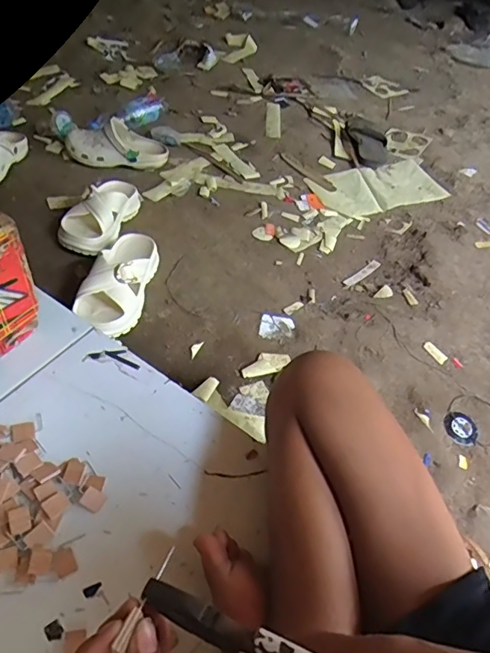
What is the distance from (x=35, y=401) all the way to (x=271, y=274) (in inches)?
22.14

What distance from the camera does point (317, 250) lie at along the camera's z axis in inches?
43.52

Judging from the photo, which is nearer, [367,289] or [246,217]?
[367,289]

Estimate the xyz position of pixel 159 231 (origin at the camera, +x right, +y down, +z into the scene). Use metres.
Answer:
(-0.183, -0.204, 1.066)

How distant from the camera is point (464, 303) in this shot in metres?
0.97

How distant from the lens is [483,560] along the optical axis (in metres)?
0.65

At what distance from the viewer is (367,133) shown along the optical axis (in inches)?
56.29

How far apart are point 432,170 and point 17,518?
4.253 ft

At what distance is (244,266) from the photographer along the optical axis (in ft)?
3.39

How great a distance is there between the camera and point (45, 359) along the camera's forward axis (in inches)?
25.38

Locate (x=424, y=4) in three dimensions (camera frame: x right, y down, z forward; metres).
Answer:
(0.816, -1.464, 2.258)

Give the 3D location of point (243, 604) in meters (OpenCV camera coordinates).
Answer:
(-0.001, 0.242, 0.433)

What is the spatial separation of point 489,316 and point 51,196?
94.0cm

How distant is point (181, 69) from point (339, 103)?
512mm

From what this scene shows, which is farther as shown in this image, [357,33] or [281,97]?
[357,33]

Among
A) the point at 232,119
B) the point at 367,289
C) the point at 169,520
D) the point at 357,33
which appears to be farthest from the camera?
the point at 357,33

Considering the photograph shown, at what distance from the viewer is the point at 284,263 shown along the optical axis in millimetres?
1060

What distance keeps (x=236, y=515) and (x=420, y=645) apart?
29.3 cm

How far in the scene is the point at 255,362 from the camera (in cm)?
82.3

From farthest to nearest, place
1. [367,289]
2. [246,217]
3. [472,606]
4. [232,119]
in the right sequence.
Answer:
[232,119]
[246,217]
[367,289]
[472,606]

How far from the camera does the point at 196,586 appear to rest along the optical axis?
1.619 feet

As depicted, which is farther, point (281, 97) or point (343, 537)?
point (281, 97)

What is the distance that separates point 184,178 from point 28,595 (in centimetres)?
96.7
